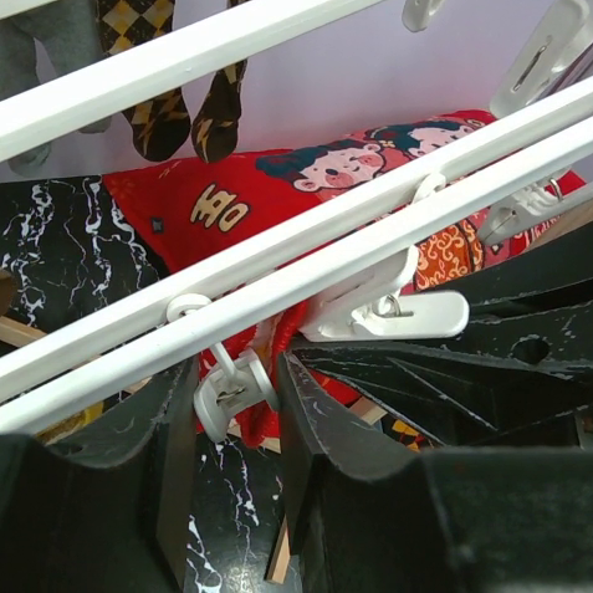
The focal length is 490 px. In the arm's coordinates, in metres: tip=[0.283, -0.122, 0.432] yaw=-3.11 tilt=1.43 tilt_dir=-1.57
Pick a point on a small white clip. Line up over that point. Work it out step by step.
Small white clip: pixel (361, 303)
Spot straight below the gripper: (241, 362)
Offset right in the picture ~ 0.032 m
Offset up in the picture ~ 0.013 m
Picture right, in the arm's axes = (cos(yaw), sin(yaw)) = (cos(-3.11), sin(-3.11)) = (-1.000, -0.032)
Picture up, in the arm's axes = (-sin(yaw), cos(yaw)) = (0.032, -1.000)
Move = offset right * picture right + offset up * picture up = 0.032 * (-1.000, -0.032) + 0.013 * (0.032, -1.000) = (-0.032, -0.014) m
Goal = tip + move = (0.283, -0.122) + (-0.032, -0.014) = (0.251, -0.136) m
Length of the move = sqrt((-0.032)**2 + (-0.014)**2) = 0.035 m
Lined up before moving (within 0.02 m)? 0.035 >= 0.02, so no
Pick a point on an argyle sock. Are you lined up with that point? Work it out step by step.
Argyle sock: pixel (131, 20)
Spot straight below the gripper: (241, 362)
Offset right in the picture ~ -0.083 m
Offset up in the picture ~ 0.354 m
Picture right, in the arm's axes = (cos(yaw), sin(yaw)) = (cos(-3.11), sin(-3.11)) = (-1.000, -0.032)
Picture up, in the arm's axes = (-sin(yaw), cos(yaw)) = (0.032, -1.000)
Move = offset right * picture right + offset up * picture up = -0.083 * (-1.000, -0.032) + 0.354 * (0.032, -1.000) = (0.094, -0.351) m
Goal = tip + move = (0.283, -0.122) + (0.094, -0.351) = (0.377, -0.473) m
Length of the move = sqrt(0.094**2 + (-0.351)**2) = 0.363 m
Lined up (within 0.02 m)? 0.363 >= 0.02, so no
